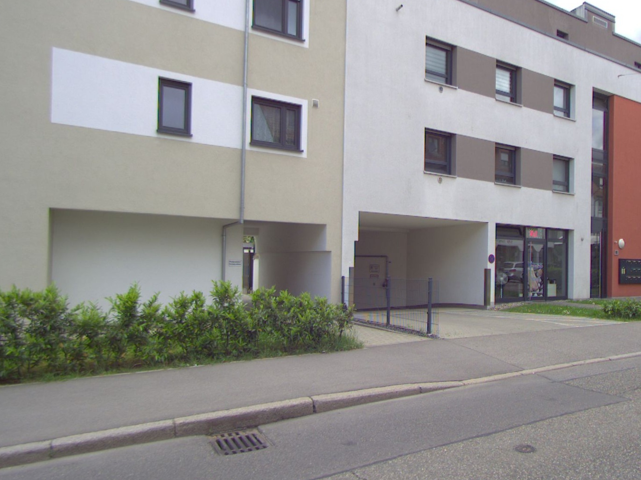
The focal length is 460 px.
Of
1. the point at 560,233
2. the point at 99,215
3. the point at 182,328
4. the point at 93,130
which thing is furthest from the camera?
the point at 560,233

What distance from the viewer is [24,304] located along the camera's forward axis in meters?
5.93

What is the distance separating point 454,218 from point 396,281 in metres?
5.62

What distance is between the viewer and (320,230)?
12.9 meters

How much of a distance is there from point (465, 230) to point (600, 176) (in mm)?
9165

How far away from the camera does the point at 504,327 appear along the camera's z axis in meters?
9.35

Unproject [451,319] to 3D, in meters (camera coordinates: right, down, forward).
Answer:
(3.16, 1.84, 10.82)

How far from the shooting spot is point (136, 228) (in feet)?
39.0

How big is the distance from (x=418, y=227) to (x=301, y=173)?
26.5 ft

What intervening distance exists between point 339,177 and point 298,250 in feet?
10.4

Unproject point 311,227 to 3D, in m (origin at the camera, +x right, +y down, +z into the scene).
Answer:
(-0.24, -0.35, 13.54)

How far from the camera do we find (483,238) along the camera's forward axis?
50.0 ft

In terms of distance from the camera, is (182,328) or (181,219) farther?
(181,219)

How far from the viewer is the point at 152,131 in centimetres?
1088

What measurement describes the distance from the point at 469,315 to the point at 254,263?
12.7 m

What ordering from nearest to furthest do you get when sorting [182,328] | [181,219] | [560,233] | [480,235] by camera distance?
[182,328], [181,219], [480,235], [560,233]

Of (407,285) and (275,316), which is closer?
(275,316)

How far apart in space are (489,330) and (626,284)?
1397 cm

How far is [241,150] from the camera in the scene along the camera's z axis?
11.6 meters

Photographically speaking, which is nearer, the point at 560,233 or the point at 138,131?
the point at 138,131

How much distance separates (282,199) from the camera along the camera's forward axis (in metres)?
12.2

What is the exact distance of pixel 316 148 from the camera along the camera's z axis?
498 inches

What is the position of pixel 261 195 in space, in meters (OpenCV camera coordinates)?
(-1.47, -1.09, 11.94)
